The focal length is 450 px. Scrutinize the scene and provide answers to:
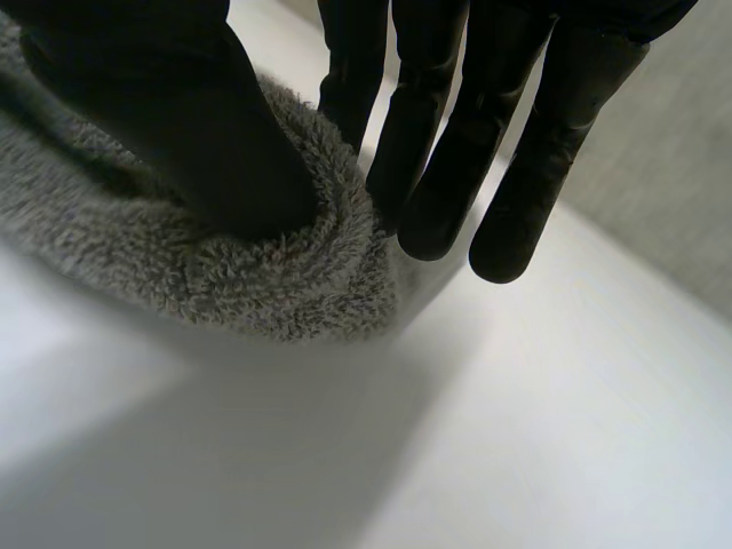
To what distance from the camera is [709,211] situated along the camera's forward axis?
52.3 cm

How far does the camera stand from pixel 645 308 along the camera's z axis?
1.546 ft

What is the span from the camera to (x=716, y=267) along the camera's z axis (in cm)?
53.2

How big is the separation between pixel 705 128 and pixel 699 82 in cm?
5.1

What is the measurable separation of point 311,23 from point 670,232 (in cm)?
62.1

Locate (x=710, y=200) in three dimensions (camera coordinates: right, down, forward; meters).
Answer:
(0.407, -0.082, 0.520)

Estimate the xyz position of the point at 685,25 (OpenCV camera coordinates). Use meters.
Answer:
(0.360, -0.273, 0.497)

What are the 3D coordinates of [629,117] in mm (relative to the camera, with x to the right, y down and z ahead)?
(326, -187, 544)

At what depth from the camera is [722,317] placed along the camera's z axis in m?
0.539

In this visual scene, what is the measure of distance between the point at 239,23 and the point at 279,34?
0.193 feet

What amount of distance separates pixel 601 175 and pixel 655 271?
139 mm

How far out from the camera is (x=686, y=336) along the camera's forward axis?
46.0 cm

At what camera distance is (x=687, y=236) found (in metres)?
0.540

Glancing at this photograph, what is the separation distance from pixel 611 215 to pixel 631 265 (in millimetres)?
74

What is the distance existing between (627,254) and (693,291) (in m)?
0.087

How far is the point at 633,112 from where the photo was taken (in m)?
0.541

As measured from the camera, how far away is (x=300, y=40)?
665mm

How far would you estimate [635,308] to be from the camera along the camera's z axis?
1.511 ft
